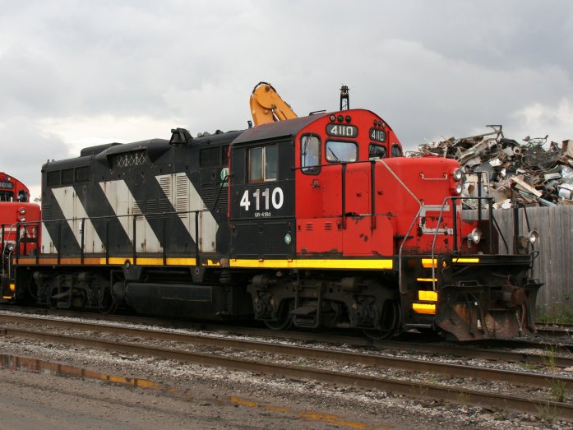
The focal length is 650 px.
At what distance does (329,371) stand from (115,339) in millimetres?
5290

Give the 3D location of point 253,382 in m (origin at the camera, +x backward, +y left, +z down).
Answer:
(-7.71, 0.39, 1.98)

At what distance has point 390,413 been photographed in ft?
20.6

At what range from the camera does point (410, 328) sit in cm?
957

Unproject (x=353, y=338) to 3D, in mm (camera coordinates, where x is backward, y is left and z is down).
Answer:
(-10560, -1091, 1994)

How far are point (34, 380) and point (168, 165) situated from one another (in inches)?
246

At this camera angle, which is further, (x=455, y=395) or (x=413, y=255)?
(x=413, y=255)

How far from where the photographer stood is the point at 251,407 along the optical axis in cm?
657

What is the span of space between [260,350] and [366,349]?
1635mm

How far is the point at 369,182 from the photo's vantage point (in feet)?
33.4

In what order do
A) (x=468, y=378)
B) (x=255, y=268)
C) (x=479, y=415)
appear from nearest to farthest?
(x=479, y=415) → (x=468, y=378) → (x=255, y=268)

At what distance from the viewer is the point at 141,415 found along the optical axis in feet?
20.4

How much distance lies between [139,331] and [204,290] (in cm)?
138

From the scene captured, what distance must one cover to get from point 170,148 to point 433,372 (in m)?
7.64

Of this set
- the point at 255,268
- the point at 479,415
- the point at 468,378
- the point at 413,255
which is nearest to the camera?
the point at 479,415

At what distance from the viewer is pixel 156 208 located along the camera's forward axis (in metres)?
13.7

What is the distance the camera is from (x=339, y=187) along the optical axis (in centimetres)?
1050

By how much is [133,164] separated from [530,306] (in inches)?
339

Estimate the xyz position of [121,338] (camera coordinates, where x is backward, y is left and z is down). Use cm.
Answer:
(-1162, 294, 219)

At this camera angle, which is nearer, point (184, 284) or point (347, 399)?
point (347, 399)

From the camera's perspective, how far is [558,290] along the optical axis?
1420 centimetres

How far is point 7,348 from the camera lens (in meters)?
10.7
